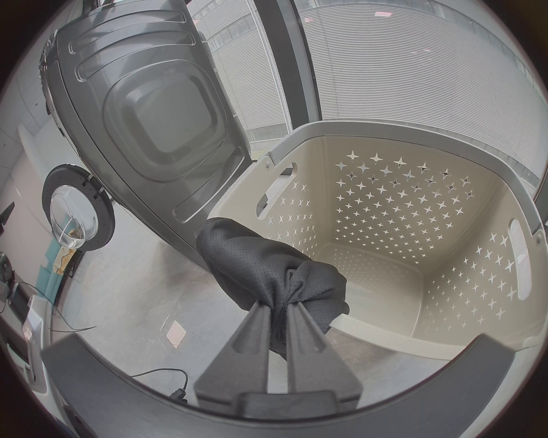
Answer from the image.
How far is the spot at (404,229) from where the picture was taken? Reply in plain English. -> The spot at (404,229) appears at a camera distance of 0.264 metres.
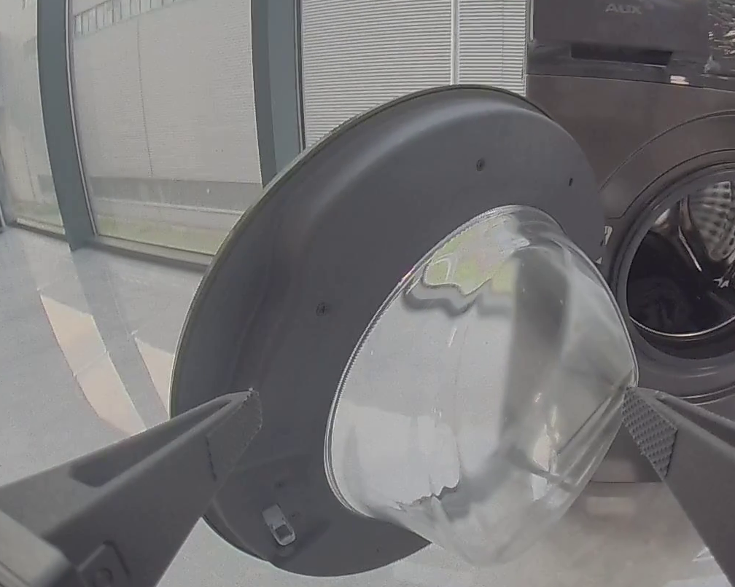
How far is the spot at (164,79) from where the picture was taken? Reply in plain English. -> The spot at (164,79) appears at a camera distance of 1.260 metres.
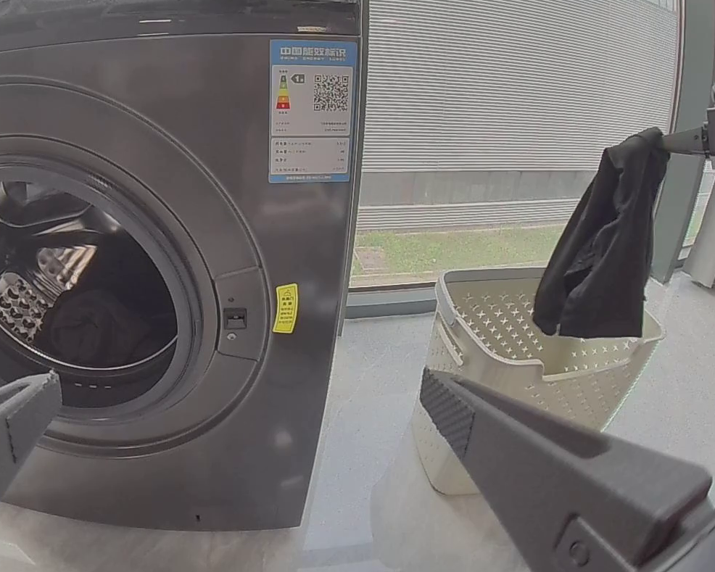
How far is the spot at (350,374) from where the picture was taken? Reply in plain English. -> The spot at (350,374) appears at a camera distance of 0.978 metres.
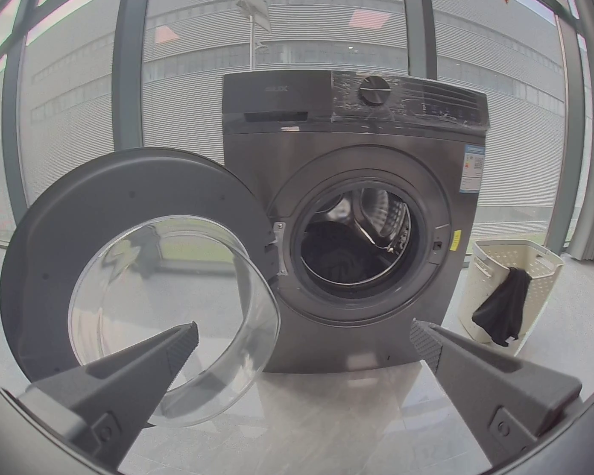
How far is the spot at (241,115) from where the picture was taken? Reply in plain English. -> The spot at (241,115) appears at a camera distance of 0.376 metres.
